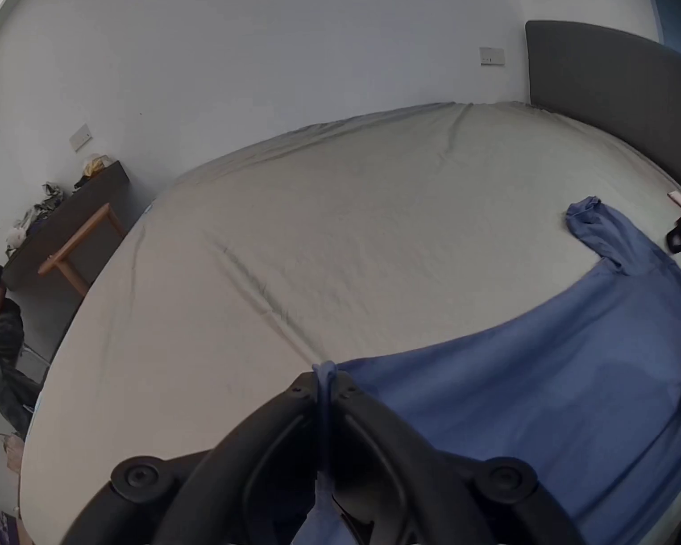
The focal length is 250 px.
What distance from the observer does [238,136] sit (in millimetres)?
991

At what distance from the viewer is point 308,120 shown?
99.7 centimetres

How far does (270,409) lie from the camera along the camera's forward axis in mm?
77

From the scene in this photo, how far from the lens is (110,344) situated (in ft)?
1.067

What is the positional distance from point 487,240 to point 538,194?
0.683 ft

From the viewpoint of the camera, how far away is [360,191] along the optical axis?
50.0 centimetres

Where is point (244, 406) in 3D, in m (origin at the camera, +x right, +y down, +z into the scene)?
(-0.100, 0.145, 0.235)

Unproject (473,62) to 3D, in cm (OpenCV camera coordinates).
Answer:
(68.0, -102.0, 84.7)

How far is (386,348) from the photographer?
259mm

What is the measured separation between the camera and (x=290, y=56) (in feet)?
2.567

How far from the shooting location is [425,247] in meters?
0.351

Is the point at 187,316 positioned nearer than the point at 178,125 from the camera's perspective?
Yes

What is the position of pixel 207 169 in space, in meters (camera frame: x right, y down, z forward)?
(-0.565, -0.440, 0.928)

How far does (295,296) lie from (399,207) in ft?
0.793

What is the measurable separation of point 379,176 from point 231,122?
84.3 centimetres

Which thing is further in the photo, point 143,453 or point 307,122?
point 307,122

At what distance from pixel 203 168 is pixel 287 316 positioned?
1.001 metres

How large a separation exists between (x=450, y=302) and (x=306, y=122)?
105.1cm

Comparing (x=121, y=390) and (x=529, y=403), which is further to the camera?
(x=121, y=390)

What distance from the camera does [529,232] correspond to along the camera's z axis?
1.074 ft

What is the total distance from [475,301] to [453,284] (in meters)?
0.035

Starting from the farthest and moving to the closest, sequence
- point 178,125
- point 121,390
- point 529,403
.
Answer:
point 178,125, point 121,390, point 529,403

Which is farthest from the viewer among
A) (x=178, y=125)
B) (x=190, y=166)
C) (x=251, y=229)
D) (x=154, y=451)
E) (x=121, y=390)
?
(x=190, y=166)
